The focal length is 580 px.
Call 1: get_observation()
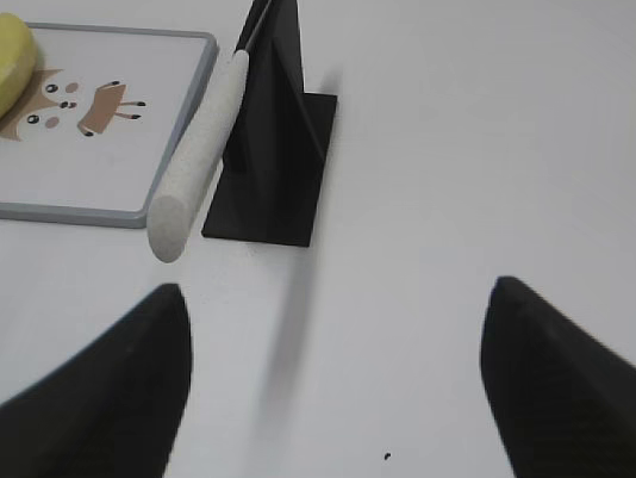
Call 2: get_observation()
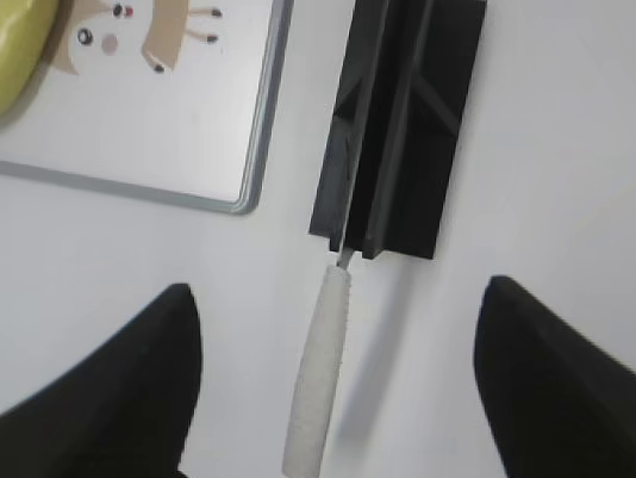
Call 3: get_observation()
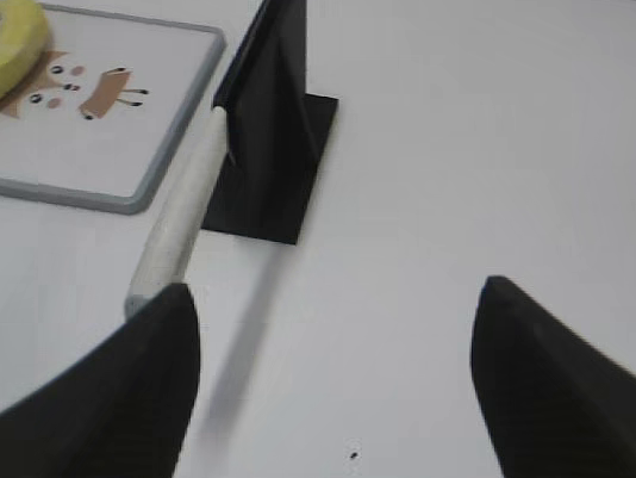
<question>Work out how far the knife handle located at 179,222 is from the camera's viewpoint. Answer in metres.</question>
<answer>0.274 metres.</answer>
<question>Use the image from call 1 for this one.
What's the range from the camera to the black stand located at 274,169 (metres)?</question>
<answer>0.407 metres.</answer>
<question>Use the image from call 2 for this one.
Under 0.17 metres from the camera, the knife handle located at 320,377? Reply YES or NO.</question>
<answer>NO.</answer>
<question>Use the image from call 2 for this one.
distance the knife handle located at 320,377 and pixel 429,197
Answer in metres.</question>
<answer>0.163 metres.</answer>
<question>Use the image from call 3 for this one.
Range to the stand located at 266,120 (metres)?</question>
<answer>0.380 metres.</answer>
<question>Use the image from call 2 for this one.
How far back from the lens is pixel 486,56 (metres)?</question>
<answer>0.337 metres.</answer>
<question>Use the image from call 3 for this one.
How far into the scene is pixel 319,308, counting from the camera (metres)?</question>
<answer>0.388 metres.</answer>
